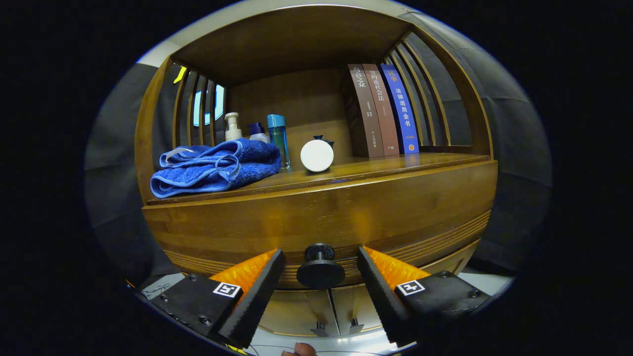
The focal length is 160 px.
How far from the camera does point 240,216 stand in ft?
0.424

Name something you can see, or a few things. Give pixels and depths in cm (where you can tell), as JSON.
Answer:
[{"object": "blue towel", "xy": [215, 167]}, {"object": "drawer knob", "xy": [320, 269], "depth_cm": 10.8}, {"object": "worktop", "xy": [395, 165]}]

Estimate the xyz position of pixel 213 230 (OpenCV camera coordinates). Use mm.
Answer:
(-109, 54, 132)

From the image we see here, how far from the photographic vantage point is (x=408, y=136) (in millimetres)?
293

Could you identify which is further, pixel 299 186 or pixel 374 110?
pixel 374 110

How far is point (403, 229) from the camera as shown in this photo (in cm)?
14.1

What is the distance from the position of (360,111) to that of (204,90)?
15.95 inches

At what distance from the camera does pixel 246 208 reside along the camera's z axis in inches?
5.04

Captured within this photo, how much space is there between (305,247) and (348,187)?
0.075m

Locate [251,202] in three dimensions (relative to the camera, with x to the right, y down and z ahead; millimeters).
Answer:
(-58, 18, 127)

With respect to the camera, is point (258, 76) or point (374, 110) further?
point (258, 76)

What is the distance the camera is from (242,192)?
13.5 cm

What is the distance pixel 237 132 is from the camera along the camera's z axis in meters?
0.328

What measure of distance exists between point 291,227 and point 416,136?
0.322 metres

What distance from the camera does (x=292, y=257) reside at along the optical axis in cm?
14.1

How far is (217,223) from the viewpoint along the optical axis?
0.130m

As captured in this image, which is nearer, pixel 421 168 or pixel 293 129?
pixel 421 168

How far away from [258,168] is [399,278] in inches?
7.63
